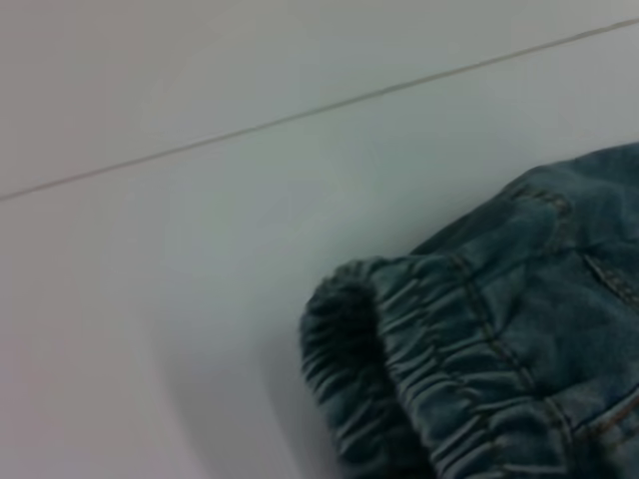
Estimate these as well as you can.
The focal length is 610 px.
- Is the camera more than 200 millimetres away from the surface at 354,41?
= yes
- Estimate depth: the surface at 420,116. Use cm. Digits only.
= 36
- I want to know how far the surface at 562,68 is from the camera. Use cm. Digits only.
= 39
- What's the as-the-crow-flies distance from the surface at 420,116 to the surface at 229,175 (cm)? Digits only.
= 12
